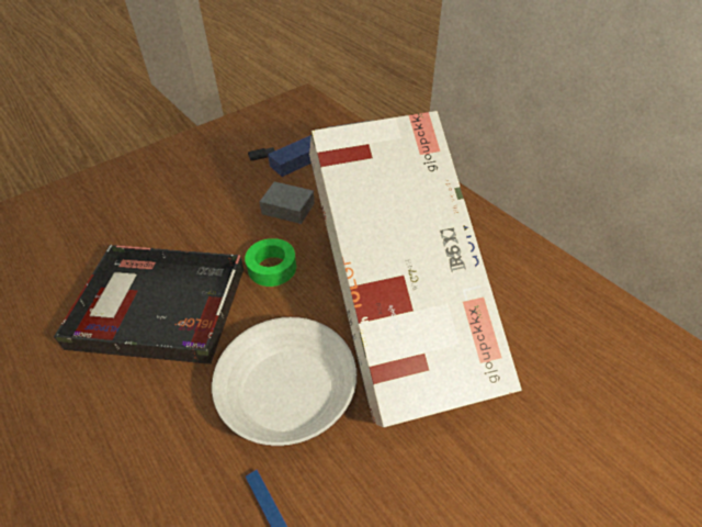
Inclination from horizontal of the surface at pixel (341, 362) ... 50 deg
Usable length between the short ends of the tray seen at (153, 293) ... 0.14 meters
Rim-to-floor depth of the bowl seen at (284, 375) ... 0.02 meters
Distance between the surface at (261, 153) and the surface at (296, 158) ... 0.06 meters
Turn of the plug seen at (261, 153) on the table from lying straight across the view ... 21 deg
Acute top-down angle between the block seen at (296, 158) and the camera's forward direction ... 52 deg
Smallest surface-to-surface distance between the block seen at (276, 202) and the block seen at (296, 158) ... 0.04 meters
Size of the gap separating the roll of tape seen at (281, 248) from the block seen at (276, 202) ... 0.05 meters
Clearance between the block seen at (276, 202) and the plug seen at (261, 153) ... 0.08 meters
